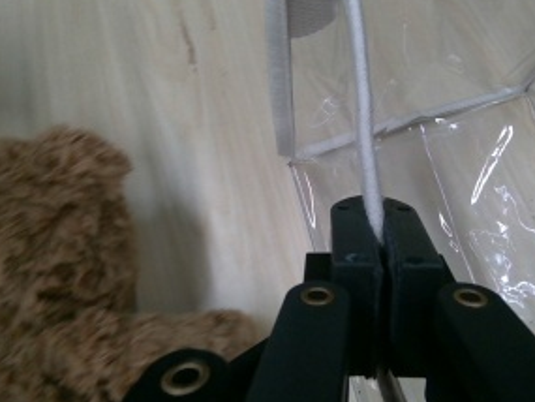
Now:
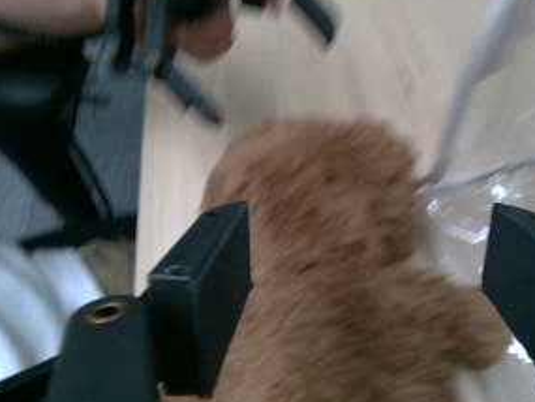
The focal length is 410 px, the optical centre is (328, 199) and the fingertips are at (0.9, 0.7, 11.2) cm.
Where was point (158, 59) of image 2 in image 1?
out of view
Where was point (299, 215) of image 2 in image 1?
out of view
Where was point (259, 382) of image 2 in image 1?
out of view
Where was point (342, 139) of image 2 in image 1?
out of view
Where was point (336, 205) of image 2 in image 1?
out of view
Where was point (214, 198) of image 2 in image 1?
out of view
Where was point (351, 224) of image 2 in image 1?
out of view
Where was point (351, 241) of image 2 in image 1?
out of view
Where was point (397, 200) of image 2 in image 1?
[65, 242]
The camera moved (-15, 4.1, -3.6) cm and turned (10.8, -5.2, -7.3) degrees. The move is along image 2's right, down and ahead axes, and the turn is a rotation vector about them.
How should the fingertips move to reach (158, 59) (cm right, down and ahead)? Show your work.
In image 1: out of view, so can't triangulate
Depth by eye ≈ 22.1 cm
Right of the camera = (x - centre x) × depth / focal length = (158 - 328) × 22.1 / 410 = -9.2 cm
Down from the camera = (y - centre y) × depth / focal length = (59 - 199) × 22.1 / 410 = -7.5 cm
Offset = (right, down, depth) - fingertips = (-9.2, -7.5, 22.1) - (0.9, 0.7, 11.2) = (-10.1, -8.2, 10.9) cm
Between the fingers? no
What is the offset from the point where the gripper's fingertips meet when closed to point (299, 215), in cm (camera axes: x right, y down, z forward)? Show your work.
In image 1: out of view, so can't triangulate
Depth by eye ≈ 21.1 cm
Right of the camera = (x - centre x) × depth / focal length = (299 - 328) × 21.1 / 410 = -1.5 cm
Down from the camera = (y - centre y) × depth / focal length = (215 - 199) × 21.1 / 410 = 0.8 cm
Offset = (right, down, depth) - fingertips = (-1.5, 0.8, 21.1) - (0.9, 0.7, 11.2) = (-2.4, 0.1, 9.9) cm
Between the fingers? no
